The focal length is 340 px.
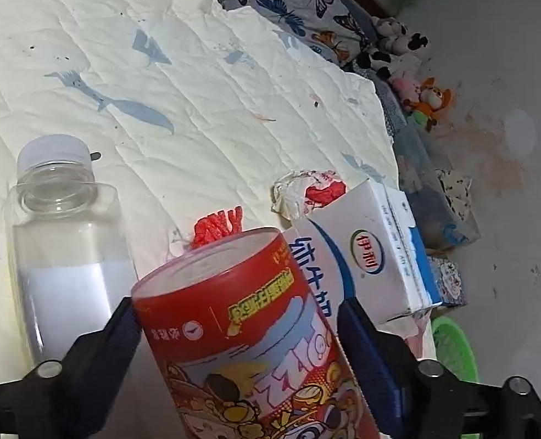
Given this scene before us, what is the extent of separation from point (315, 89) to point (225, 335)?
0.428 metres

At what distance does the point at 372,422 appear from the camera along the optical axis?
110 mm

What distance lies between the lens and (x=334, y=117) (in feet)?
1.464

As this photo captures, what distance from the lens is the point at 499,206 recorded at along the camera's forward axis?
3.403ft

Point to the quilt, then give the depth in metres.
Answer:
(73,35), 0.216 metres

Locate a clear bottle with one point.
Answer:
(68, 249)

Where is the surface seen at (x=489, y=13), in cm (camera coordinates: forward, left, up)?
(118.5, -112.1, 100.0)

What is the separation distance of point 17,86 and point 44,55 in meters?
0.042

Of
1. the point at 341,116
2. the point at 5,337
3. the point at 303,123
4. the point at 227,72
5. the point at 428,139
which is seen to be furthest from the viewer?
the point at 428,139

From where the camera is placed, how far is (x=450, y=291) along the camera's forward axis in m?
1.013

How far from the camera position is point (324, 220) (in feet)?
0.539

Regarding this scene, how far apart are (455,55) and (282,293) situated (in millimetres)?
1750

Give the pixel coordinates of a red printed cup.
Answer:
(266, 392)

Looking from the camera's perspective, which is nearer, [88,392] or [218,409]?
[88,392]

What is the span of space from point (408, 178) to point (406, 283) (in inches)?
40.89

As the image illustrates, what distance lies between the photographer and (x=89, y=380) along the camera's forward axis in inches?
2.74

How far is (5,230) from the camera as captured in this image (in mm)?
131

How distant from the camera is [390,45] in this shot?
1.474 metres

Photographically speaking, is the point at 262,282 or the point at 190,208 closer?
the point at 262,282

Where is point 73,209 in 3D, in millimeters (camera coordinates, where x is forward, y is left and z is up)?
(162, 107, 5)
